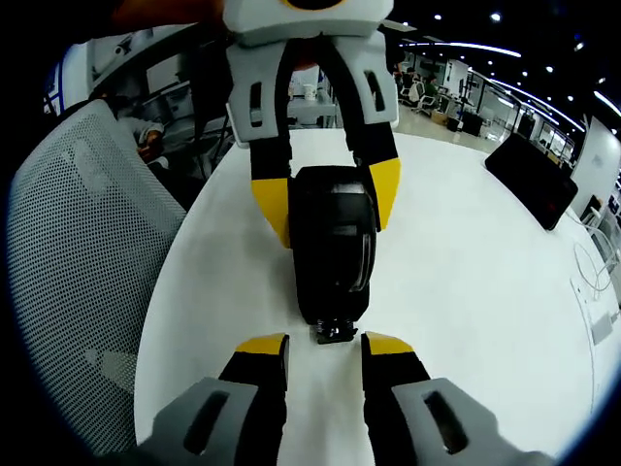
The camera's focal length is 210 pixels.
**Question:** Along the viewing direction, how far away is the tape measure at column 335, row 238 in mm?
**Answer:** 93

**Question:** For this image, determine the depth of the surface at column 339, row 116. Answer in mm.
**Answer:** 803

**Question:** Quick check: how far is the tape measure at column 335, row 238 from the surface at column 400, row 219 in mm?
**Answer:** 142

**Question:** how far is it the surface at column 196, row 298 to the surface at column 464, row 192
Answer in mm.
**Answer:** 367

